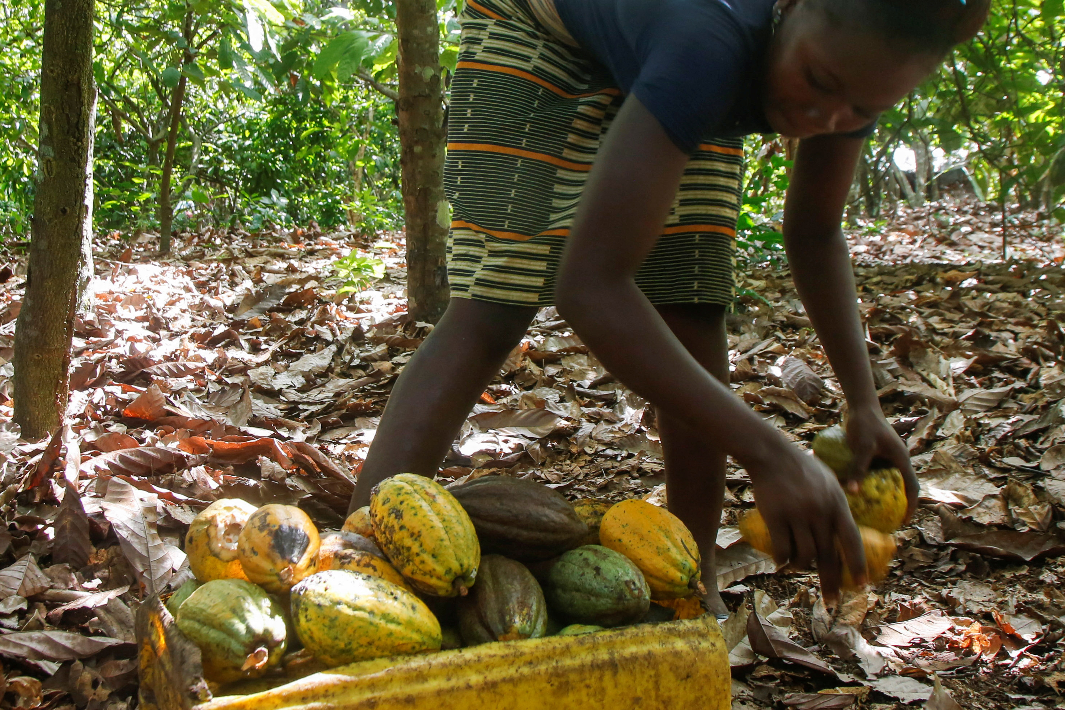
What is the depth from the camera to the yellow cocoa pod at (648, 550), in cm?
144.0
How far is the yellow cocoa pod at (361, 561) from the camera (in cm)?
137.7
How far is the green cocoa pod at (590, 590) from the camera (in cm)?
138.1
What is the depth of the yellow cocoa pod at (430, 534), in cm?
135.5
